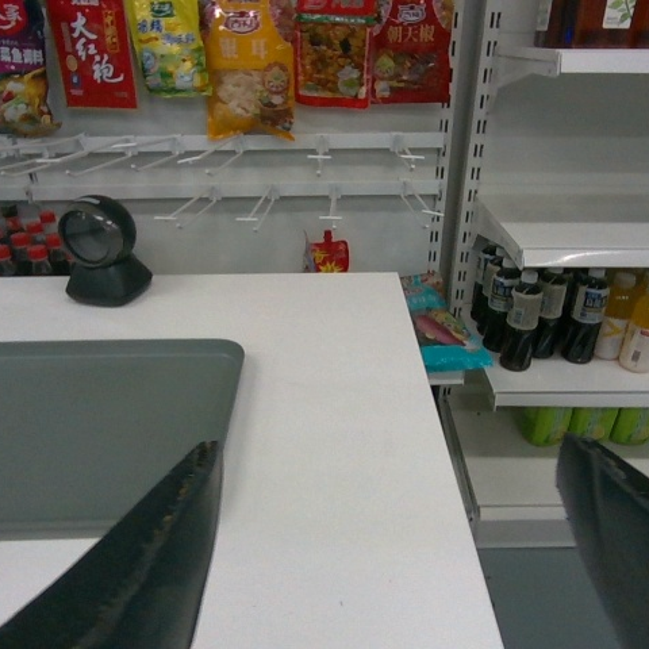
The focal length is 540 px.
left/right shift for the checkout near (327, 407) (cm): left: 2.3
measured depth of the checkout near (327, 407) (cm): 52.5
